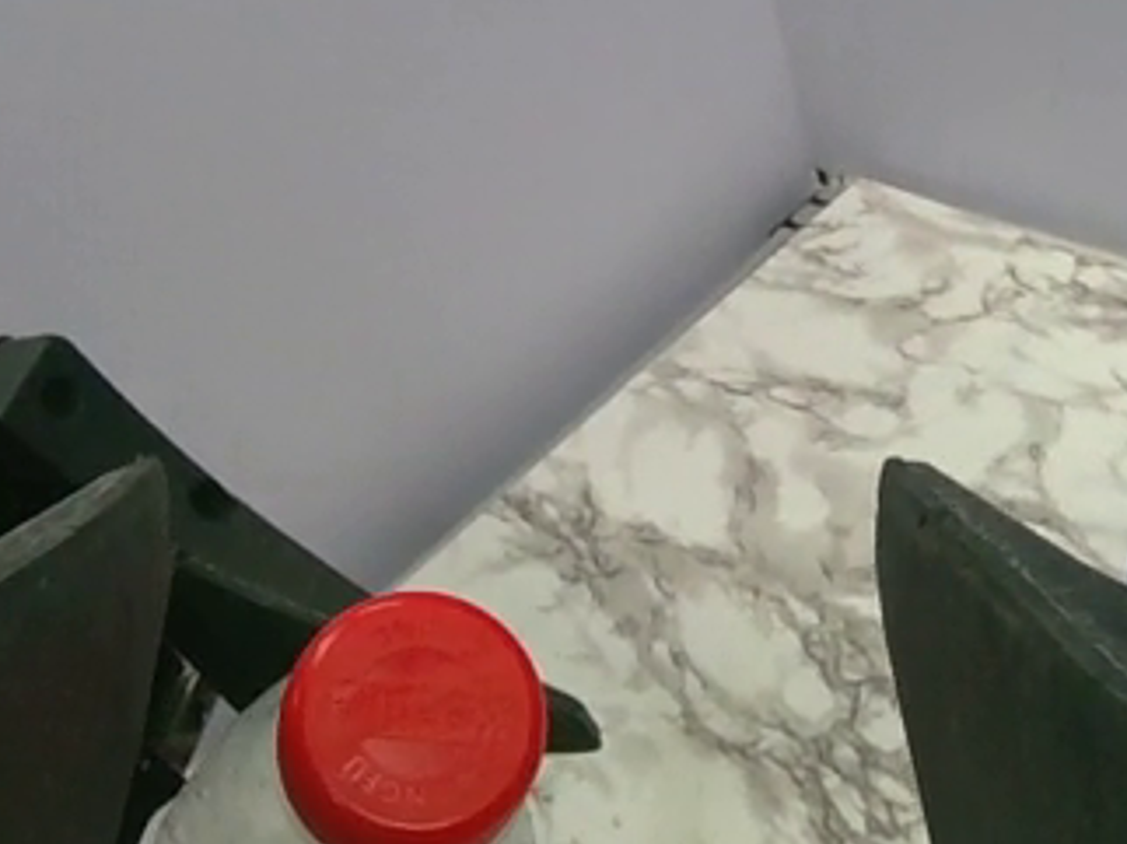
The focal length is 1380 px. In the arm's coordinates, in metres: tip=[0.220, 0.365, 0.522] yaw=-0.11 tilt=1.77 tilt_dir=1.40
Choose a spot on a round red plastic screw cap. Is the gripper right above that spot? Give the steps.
Round red plastic screw cap: pixel (414, 698)
Going straight down, the gripper lands: below the image
Error right in the image ≈ -0.018 m
Error up in the image ≈ -0.006 m (measured in the arm's xy plane; from this camera angle, the point appears above the landing spot)
Image right, in the arm's axes = (cos(yaw), sin(yaw)) = (cos(-0.11), sin(-0.11)) = (0.994, -0.110)
Image up, in the arm's axes = (-sin(yaw), cos(yaw)) = (0.110, 0.994)
Move = error right × image right + error up × image up = -0.018 × (0.994, -0.110) + (-0.006) × (0.110, 0.994) = (-0.019, -0.004) m
New position = tip + move = (0.220, 0.365) + (-0.019, -0.004) = (0.201, 0.361) m
Length of the move = √((-0.019)² + (-0.004)²) = 0.019 m
Lined up (within 0.02 m)? 0.019 < 0.02, so yes
